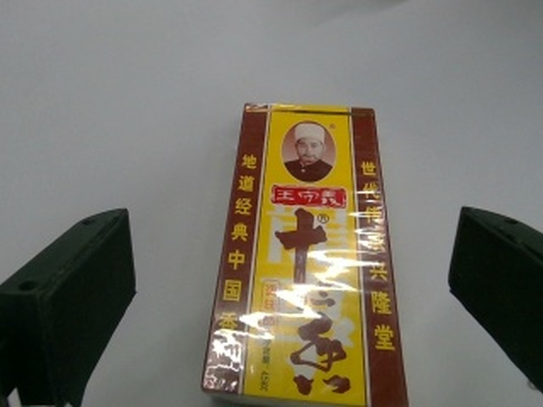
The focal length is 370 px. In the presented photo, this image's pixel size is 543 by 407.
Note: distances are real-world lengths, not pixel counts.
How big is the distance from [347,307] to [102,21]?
0.806ft

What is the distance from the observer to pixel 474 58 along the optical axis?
0.735 feet

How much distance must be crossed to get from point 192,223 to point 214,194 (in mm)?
17

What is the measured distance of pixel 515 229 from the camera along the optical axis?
81 mm

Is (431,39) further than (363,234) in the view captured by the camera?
Yes

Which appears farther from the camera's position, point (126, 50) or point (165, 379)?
point (126, 50)

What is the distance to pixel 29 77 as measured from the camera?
21.2 centimetres

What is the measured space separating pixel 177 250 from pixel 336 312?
0.234 ft

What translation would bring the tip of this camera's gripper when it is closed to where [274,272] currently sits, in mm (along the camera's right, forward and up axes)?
(-3, 9, -15)

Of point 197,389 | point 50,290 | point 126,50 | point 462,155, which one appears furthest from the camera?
point 126,50

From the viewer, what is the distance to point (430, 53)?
226mm

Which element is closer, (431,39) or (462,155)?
(462,155)

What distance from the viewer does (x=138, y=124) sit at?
191 millimetres

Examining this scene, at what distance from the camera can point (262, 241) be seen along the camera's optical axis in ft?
0.422

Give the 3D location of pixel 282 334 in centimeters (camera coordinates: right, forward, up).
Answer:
(0.3, 11.2, -4.0)

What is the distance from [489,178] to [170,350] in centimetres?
15.7

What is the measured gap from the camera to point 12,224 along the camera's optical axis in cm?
15.7

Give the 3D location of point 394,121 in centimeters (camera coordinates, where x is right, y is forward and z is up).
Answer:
(6.4, 19.5, 4.3)

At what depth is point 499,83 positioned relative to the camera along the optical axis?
21.2 centimetres

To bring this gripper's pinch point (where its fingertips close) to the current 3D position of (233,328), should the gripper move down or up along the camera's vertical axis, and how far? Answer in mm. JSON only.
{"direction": "down", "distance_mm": 31}

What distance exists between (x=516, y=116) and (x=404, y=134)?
0.204 ft

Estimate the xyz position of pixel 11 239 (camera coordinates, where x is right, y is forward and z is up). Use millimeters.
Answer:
(-113, 153, -16)

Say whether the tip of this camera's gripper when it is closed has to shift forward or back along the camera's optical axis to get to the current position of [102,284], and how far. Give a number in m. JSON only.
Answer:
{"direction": "back", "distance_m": 0.038}

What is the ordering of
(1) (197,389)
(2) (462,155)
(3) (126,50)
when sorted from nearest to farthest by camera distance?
(1) (197,389) → (2) (462,155) → (3) (126,50)

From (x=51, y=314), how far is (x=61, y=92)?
0.615ft

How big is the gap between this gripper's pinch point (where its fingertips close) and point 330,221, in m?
0.027

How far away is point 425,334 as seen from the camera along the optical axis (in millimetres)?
135
